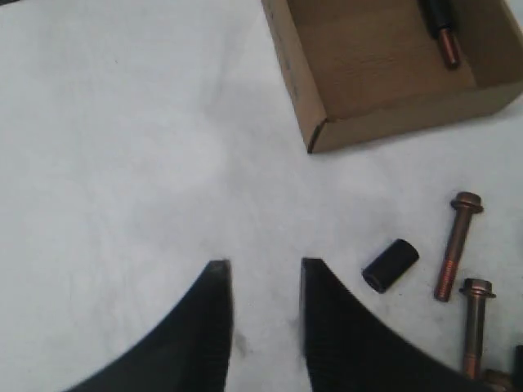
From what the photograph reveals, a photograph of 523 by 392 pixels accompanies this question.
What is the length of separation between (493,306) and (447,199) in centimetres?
7.5

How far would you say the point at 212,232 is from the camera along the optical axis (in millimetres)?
267

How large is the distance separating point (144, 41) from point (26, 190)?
139mm

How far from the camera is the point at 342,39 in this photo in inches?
12.87

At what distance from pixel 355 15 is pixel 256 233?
20.1cm

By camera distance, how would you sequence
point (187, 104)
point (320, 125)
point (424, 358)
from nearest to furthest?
point (424, 358) < point (320, 125) < point (187, 104)

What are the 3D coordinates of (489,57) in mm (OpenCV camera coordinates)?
(163, -87, 293)

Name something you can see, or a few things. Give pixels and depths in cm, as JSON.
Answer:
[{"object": "lone sleeve", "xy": [390, 266], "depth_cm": 25.3}]

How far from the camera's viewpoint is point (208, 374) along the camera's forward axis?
7.9cm

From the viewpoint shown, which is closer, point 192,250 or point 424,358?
point 424,358

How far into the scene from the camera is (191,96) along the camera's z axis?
0.301 metres

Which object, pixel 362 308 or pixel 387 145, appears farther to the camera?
pixel 387 145

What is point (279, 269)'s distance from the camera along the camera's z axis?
0.262 meters

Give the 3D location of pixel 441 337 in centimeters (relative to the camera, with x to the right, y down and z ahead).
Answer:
(11.2, 10.0, 25.6)

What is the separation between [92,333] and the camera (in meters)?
0.242

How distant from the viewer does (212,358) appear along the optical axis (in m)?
0.086

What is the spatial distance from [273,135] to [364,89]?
0.268ft

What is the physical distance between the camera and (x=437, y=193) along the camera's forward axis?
288 millimetres
